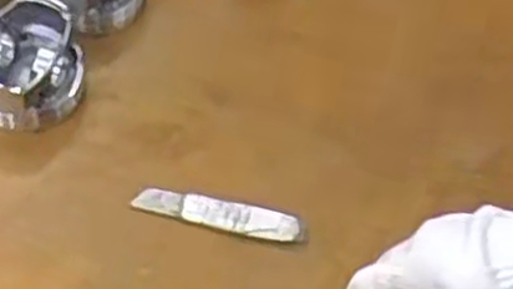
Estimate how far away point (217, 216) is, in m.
0.584
